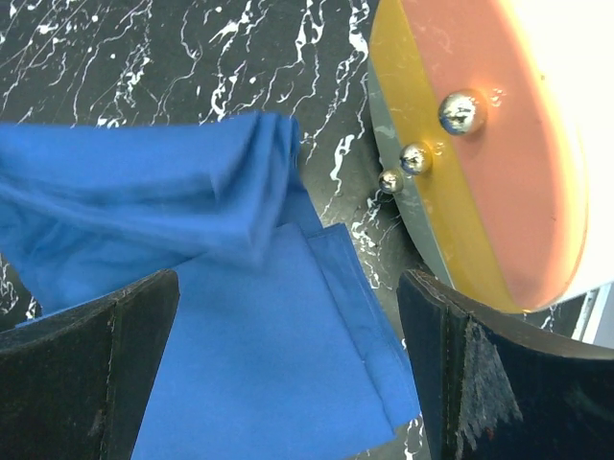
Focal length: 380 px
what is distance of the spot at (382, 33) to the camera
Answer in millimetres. 267 mm
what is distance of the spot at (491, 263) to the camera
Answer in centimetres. 21.9 cm
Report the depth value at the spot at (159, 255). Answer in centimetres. 32.9 cm
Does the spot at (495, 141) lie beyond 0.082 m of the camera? yes
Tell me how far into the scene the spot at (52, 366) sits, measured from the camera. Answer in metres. 0.074 m
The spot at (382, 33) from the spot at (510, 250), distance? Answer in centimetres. 17.6 cm
